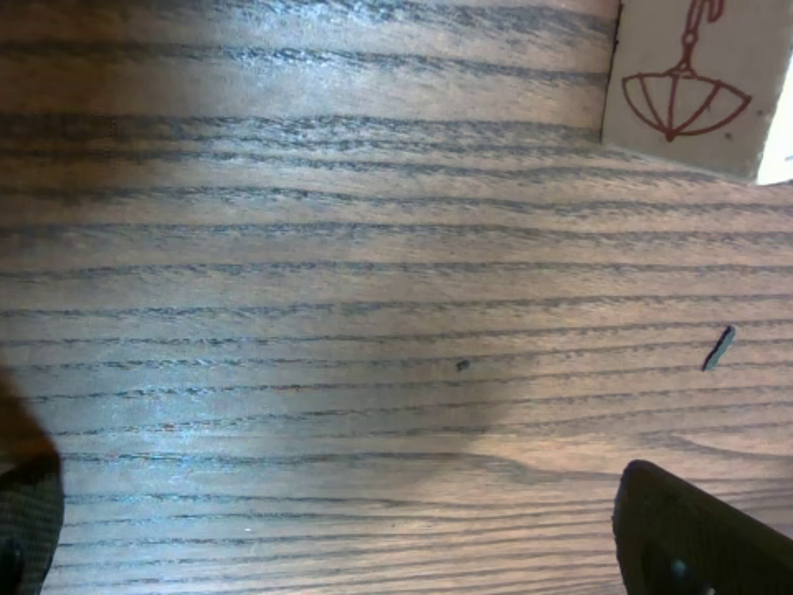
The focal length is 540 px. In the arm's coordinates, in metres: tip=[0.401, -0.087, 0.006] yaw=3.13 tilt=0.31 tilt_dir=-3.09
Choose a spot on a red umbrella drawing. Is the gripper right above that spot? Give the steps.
Red umbrella drawing: pixel (684, 104)
Spot straight below the gripper: (300, 429)
Gap right in the picture ≈ 0.056 m
Gap up in the picture ≈ 0.064 m
Picture right, in the arm's axes = (cos(yaw), sin(yaw)) = (cos(3.13), sin(3.13)) = (-1.000, 0.012)
Picture up, in the arm's axes = (-sin(yaw), cos(yaw)) = (-0.012, -1.000)
Move = gap right × picture right + gap up × picture up = 0.056 × (-1.000, 0.012) + 0.064 × (-0.012, -1.000) = (-0.057, -0.063) m
Goal = tip + move = (0.401, -0.087) + (-0.057, -0.063) = (0.344, -0.150) m
Distance to move = √((-0.057)² + (-0.063)²) = 0.085 m
Lined up (within 0.02 m)? 0.085 ≥ 0.02, so no
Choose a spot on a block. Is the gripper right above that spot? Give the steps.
Block: pixel (732, 75)
Spot straight below the gripper: (300, 429)
Gap right in the picture ≈ 0.056 m
Gap up in the picture ≈ 0.069 m
Picture right, in the arm's axes = (cos(yaw), sin(yaw)) = (cos(3.13), sin(3.13)) = (-1.000, 0.012)
Picture up, in the arm's axes = (-sin(yaw), cos(yaw)) = (-0.012, -1.000)
Move = gap right × picture right + gap up × picture up = 0.056 × (-1.000, 0.012) + 0.069 × (-0.012, -1.000) = (-0.057, -0.068) m
Goal = tip + move = (0.401, -0.087) + (-0.057, -0.068) = (0.344, -0.155) m
Distance to move = √((-0.057)² + (-0.068)²) = 0.089 m
Lined up (within 0.02 m)? 0.089 ≥ 0.02, so no
